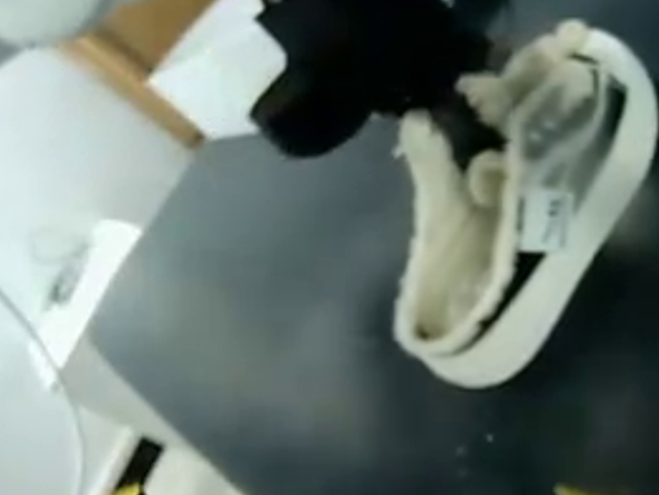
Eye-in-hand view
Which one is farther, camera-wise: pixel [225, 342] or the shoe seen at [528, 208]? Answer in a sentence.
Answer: It's pixel [225, 342].
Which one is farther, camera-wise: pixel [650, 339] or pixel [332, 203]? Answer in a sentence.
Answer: It's pixel [332, 203].
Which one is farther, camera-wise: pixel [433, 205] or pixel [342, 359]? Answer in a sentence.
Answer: It's pixel [342, 359].
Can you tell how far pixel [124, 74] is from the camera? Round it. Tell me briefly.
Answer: About 138 cm.
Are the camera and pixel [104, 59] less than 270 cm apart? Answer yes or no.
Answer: Yes.
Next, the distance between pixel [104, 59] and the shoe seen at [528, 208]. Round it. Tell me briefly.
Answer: Straight line: 140 cm.
